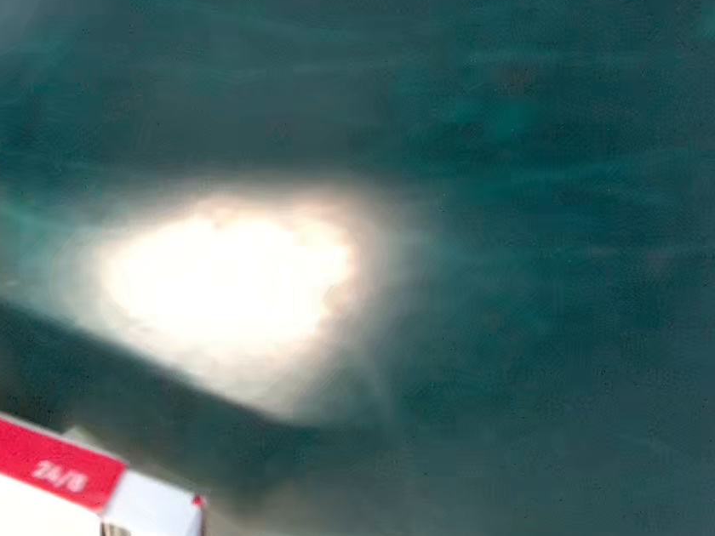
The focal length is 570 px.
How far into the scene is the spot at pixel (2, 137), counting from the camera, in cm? roughly 6.7 centimeters
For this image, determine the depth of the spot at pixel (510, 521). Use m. roughly 0.080 meters
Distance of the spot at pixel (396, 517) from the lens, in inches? roughly 3.4 inches
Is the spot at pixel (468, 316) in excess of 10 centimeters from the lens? no
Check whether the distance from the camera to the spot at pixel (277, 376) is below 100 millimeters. yes
